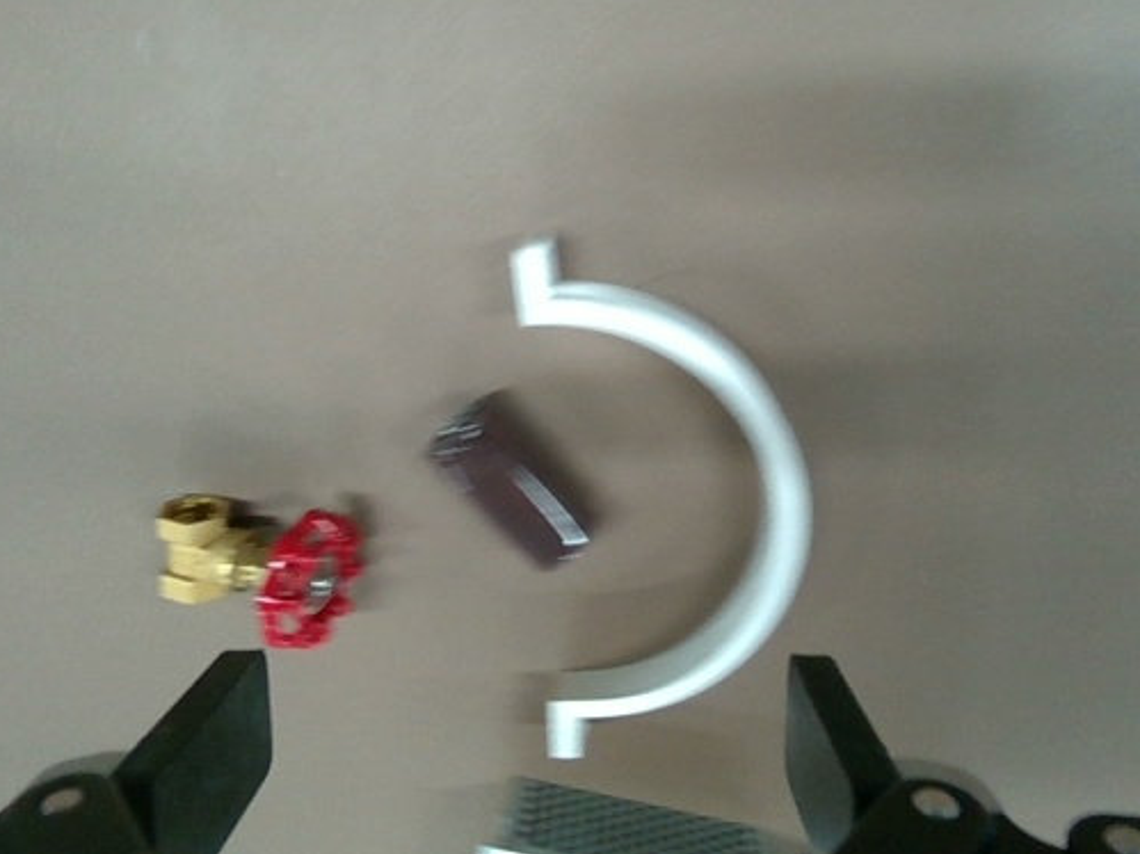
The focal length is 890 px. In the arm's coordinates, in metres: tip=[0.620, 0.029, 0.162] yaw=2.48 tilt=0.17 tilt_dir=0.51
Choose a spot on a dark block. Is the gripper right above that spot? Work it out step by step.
Dark block: pixel (508, 480)
Going straight down, the gripper lands at: (584, 426)
Gap right in the picture ≈ -0.024 m
Gap up in the picture ≈ -0.011 m
Picture right, in the arm's axes = (cos(yaw), sin(yaw)) = (cos(2.48), sin(2.48)) = (-0.789, 0.614)
Picture up, in the arm's axes = (-sin(yaw), cos(yaw)) = (-0.614, -0.789)
Move = gap right × picture right + gap up × picture up = -0.024 × (-0.789, 0.614) + (-0.011) × (-0.614, -0.789) = (0.026, -0.006) m
Target = tip + move = (0.620, 0.029) + (0.026, -0.006) = (0.646, 0.023) m
Distance to move = √(0.026² + (-0.006)²) = 0.027 m
Lined up (within 0.02 m)? 0.027 ≥ 0.02, so no
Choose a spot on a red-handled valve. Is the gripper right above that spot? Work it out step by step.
Red-handled valve: pixel (279, 567)
Going straight down, the gripper lands at: (584, 426)
Gap right in the picture ≈ -0.102 m
Gap up in the picture ≈ -0.038 m
Picture right, in the arm's axes = (cos(yaw), sin(yaw)) = (cos(2.48), sin(2.48)) = (-0.789, 0.614)
Picture up, in the arm's axes = (-sin(yaw), cos(yaw)) = (-0.614, -0.789)
Move = gap right × picture right + gap up × picture up = -0.102 × (-0.789, 0.614) + (-0.038) × (-0.614, -0.789) = (0.104, -0.033) m
Target = tip + move = (0.620, 0.029) + (0.104, -0.033) = (0.724, -0.004) m
Distance to move = √(0.104² + (-0.033)²) = 0.109 m
Lined up (within 0.02 m)? 0.109 ≥ 0.02, so no
